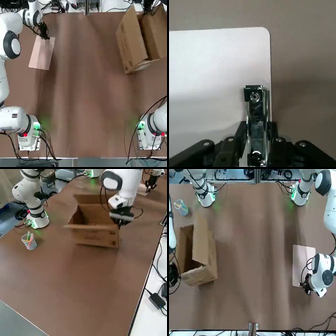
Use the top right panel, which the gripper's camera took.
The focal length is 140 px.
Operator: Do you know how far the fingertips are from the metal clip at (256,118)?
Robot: About 2.3cm.
